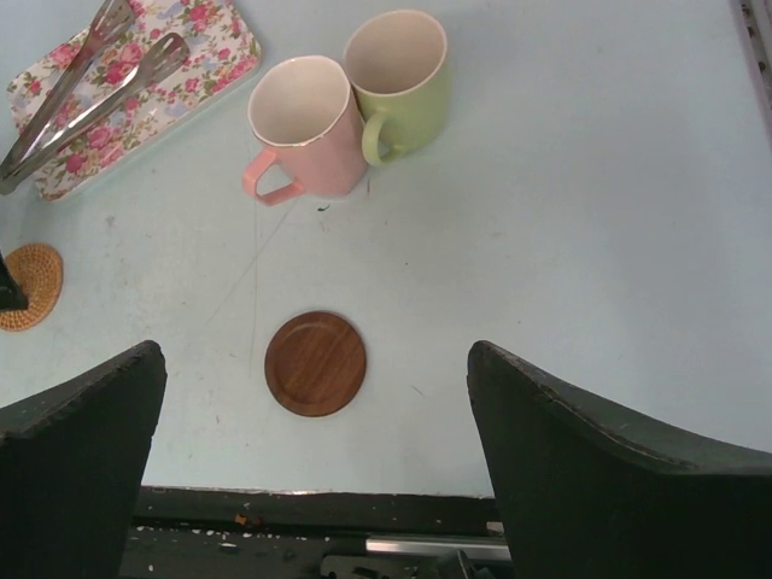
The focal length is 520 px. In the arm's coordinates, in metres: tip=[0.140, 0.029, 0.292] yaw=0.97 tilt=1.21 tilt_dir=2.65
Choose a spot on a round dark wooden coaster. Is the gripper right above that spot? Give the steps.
Round dark wooden coaster: pixel (316, 358)
Going straight down, the gripper lands at: (417, 418)
Offset right in the image: about -0.082 m
Offset up in the image: about 0.051 m
Image right, in the arm's axes = (cos(yaw), sin(yaw)) = (cos(0.97), sin(0.97)) = (0.565, 0.825)
Image up, in the arm's axes = (-sin(yaw), cos(yaw)) = (-0.825, 0.565)
Move = offset right * image right + offset up * image up = -0.082 * (0.565, 0.825) + 0.051 * (-0.825, 0.565) = (-0.088, -0.039) m
Target = tip + move = (0.140, 0.029) + (-0.088, -0.039) = (0.052, -0.010) m
Distance to move = sqrt((-0.088)^2 + (-0.039)^2) = 0.096 m
Lined up (within 0.02 m)? 0.096 >= 0.02, so no
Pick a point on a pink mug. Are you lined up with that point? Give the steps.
Pink mug: pixel (302, 107)
Going straight down, the gripper lands at: (417, 418)
Offset right in the image: about -0.071 m
Offset up in the image: about 0.247 m
Image right, in the arm's axes = (cos(yaw), sin(yaw)) = (cos(0.97), sin(0.97)) = (0.565, 0.825)
Image up, in the arm's axes = (-sin(yaw), cos(yaw)) = (-0.825, 0.565)
Move = offset right * image right + offset up * image up = -0.071 * (0.565, 0.825) + 0.247 * (-0.825, 0.565) = (-0.244, 0.081) m
Target = tip + move = (0.140, 0.029) + (-0.244, 0.081) = (-0.104, 0.110) m
Distance to move = sqrt((-0.244)^2 + 0.081^2) = 0.257 m
Lined up (within 0.02 m)? 0.257 >= 0.02, so no
